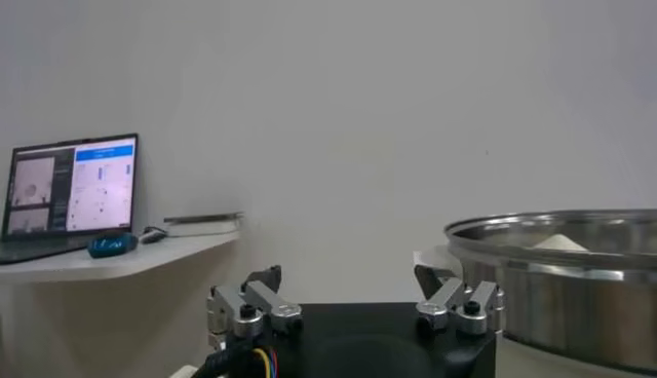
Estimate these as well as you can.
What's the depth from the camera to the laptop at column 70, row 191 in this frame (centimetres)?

Around 76.1 cm.

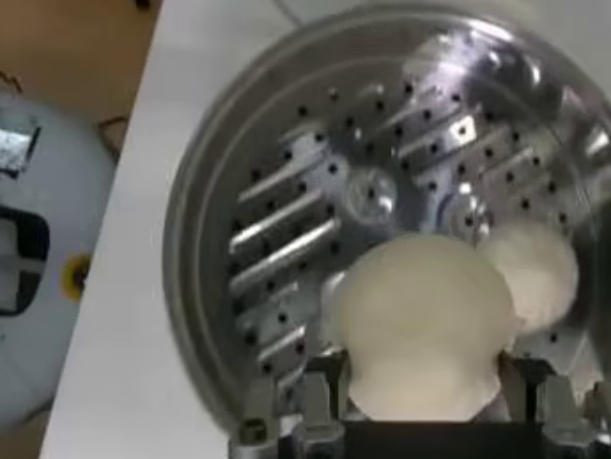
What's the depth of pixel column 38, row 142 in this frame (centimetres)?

Around 108.5 cm.

